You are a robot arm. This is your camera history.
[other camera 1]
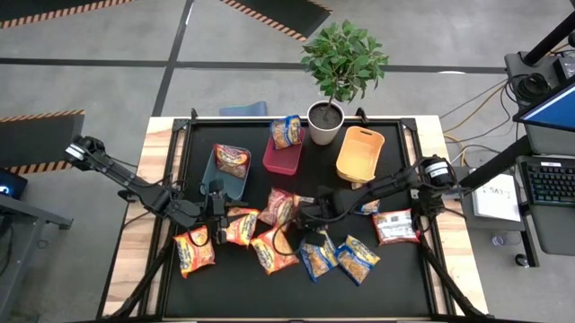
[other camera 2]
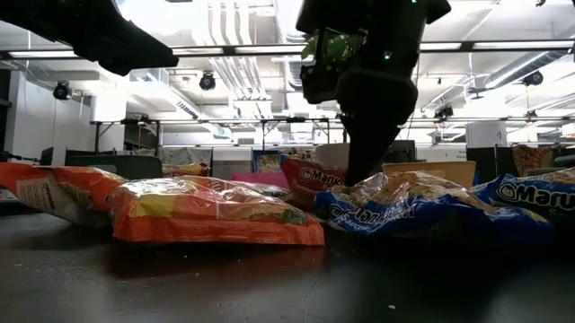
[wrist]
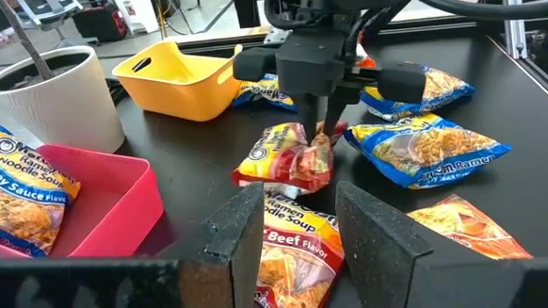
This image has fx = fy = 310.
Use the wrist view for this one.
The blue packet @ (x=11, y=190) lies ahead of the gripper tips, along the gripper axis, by 0.183 meters.
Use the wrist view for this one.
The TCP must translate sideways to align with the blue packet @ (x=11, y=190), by 0.286 meters to the left.
